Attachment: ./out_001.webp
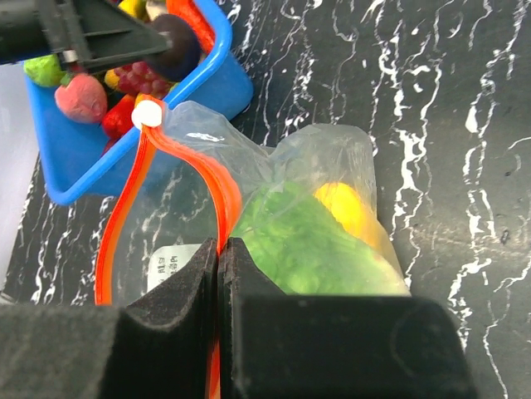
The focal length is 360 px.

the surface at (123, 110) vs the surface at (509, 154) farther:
the surface at (123, 110)
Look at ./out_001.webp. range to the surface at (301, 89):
45.4cm
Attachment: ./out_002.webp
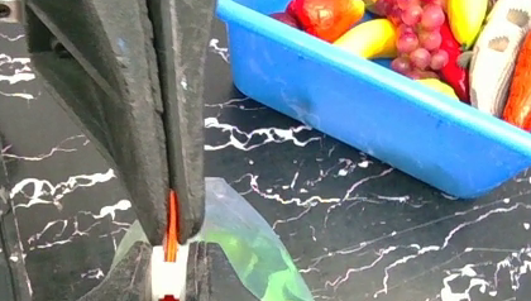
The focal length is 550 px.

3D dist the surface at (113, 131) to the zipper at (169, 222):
3.1cm
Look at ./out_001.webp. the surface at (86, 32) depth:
30.2cm
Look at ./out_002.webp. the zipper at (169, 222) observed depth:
13.8cm
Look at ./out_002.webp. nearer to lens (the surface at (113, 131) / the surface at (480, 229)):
the surface at (113, 131)
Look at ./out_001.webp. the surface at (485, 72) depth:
36.3cm
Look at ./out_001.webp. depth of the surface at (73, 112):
50.8cm
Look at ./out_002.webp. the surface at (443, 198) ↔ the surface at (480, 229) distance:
3.9cm
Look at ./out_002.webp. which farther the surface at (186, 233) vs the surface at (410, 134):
the surface at (410, 134)
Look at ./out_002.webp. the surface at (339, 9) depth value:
53.2cm
